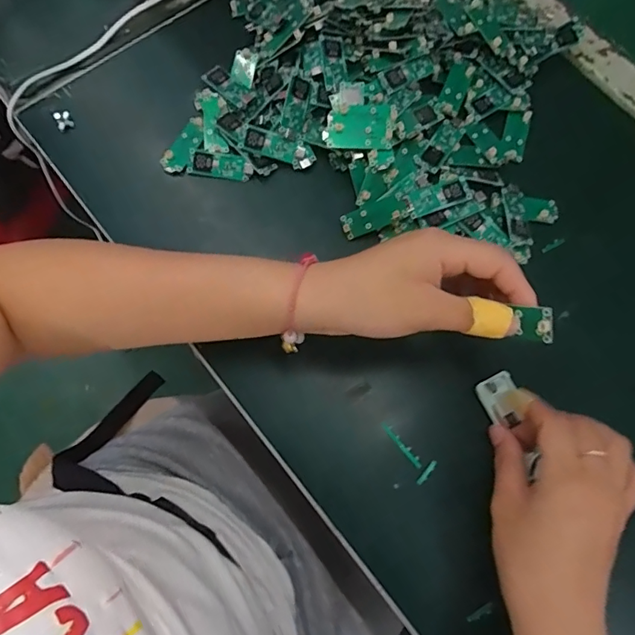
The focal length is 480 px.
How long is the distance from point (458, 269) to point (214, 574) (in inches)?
10.17

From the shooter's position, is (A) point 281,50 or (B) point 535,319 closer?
(B) point 535,319

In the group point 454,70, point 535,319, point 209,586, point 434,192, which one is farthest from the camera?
point 454,70

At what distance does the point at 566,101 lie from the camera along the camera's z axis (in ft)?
1.310

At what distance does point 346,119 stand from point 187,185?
135 millimetres

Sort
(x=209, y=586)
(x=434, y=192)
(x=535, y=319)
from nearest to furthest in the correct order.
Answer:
(x=535, y=319) → (x=209, y=586) → (x=434, y=192)

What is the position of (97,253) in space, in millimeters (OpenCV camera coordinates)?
(-136, -40, 294)

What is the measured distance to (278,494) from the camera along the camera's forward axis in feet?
1.516

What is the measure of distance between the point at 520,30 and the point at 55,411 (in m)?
1.066

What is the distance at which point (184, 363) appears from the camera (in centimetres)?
108.8

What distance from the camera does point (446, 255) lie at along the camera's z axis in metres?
0.256

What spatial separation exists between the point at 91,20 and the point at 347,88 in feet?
0.755

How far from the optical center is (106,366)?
1070 mm

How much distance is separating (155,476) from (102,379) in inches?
28.94

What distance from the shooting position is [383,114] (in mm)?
361

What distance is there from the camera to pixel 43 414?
1.019m

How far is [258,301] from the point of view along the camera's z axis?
27.1 centimetres

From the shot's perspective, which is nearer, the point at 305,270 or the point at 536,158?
the point at 305,270

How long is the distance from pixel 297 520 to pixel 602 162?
0.409 metres

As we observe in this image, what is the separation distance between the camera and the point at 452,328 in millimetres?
259

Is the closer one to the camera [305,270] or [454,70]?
[305,270]

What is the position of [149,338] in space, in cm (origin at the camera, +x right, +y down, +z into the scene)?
(-10.8, 1.3, 30.6)

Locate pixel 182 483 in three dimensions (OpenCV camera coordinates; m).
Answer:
(-0.118, 0.145, 0.417)
